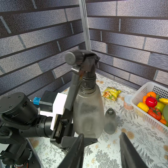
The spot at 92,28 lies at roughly 80.1 centimetres from the camera.
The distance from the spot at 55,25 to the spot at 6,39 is 28.4 centimetres.
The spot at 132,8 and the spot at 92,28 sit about 35.5 centimetres from each other.
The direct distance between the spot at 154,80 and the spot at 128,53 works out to 26.4 centimetres.
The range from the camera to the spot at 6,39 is 57.4 centimetres.
